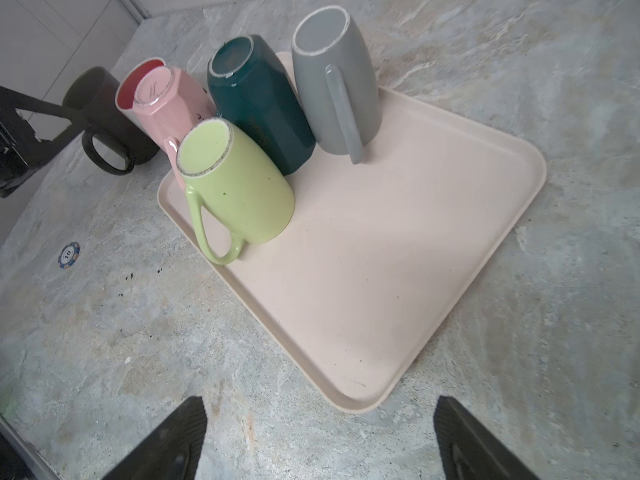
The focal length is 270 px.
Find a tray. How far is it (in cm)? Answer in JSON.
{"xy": [351, 287], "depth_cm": 25.6}
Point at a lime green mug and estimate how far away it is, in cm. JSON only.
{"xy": [237, 184], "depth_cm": 23.2}
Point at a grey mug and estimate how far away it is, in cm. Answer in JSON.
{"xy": [335, 79], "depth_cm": 22.9}
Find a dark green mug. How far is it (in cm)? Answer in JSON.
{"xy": [250, 87], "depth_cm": 23.9}
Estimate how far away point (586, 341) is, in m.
0.191
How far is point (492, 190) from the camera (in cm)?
24.1
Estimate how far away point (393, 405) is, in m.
0.216
